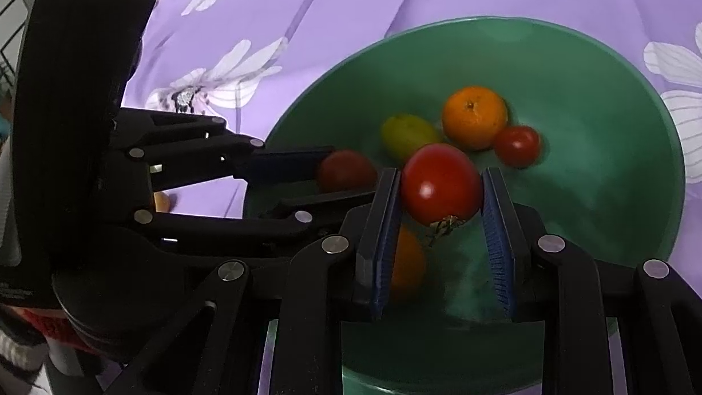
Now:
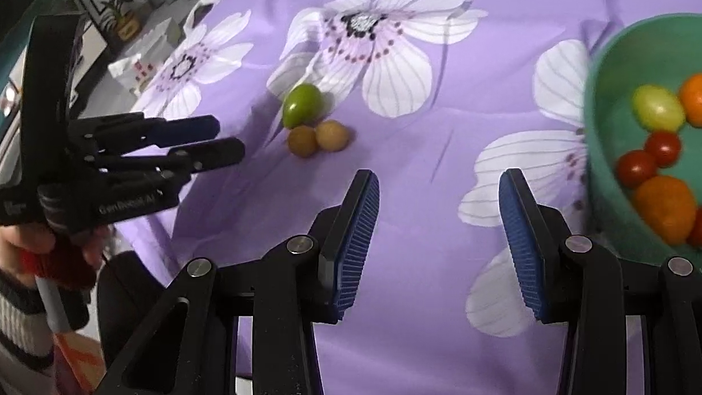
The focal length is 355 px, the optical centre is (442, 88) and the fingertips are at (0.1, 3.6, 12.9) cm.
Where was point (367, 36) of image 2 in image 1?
[189, 109]
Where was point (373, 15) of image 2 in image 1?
[193, 89]
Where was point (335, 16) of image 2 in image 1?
[168, 95]
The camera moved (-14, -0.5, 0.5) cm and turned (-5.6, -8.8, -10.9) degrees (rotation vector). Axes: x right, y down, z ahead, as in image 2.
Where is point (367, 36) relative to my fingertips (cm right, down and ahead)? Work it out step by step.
Match in image 1: (189, 109)
Lens distortion: too large to triangulate
Estimated depth: about 33.1 cm
Right of the camera: about -7.1 cm
Down from the camera: about -5.0 cm
Offset = (right, down, depth) - fingertips = (-7.1, -5.0, 33.1) - (0.1, 3.6, 12.9) = (-7.2, -8.6, 20.2) cm
Would closing now pinch that exact spot? no
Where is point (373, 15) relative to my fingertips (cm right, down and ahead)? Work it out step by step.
Match in image 1: (193, 89)
Lens distortion: too large to triangulate
Estimated depth: about 33.5 cm
Right of the camera: about -6.7 cm
Down from the camera: about -7.1 cm
Offset = (right, down, depth) - fingertips = (-6.7, -7.1, 33.5) - (0.1, 3.6, 12.9) = (-6.8, -10.7, 20.6) cm
Would closing now pinch that exact spot? no
